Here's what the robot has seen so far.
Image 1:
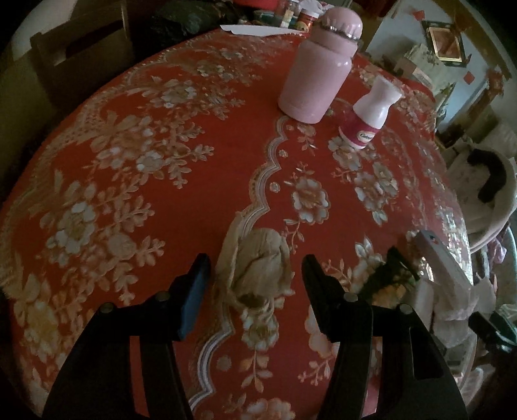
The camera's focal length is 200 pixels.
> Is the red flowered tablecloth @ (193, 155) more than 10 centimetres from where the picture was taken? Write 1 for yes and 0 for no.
1
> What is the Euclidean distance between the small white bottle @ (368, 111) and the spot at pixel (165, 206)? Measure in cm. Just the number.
25.2
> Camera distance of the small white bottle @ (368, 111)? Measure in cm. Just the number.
20.0
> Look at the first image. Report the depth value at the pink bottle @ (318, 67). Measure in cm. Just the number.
17.0
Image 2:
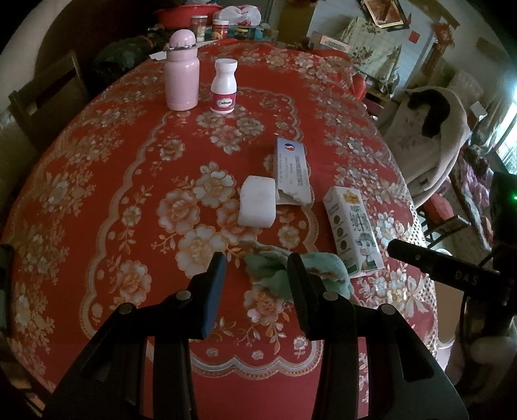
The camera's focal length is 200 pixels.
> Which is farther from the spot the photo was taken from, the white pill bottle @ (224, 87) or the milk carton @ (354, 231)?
white pill bottle
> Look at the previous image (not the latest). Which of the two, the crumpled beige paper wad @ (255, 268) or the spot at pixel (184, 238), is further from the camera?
spot at pixel (184, 238)
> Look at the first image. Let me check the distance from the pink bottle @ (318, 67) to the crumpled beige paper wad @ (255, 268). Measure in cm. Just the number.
21.2
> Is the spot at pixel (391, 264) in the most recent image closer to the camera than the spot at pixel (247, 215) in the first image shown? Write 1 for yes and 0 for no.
0
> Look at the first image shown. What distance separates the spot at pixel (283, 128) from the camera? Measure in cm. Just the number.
22.8
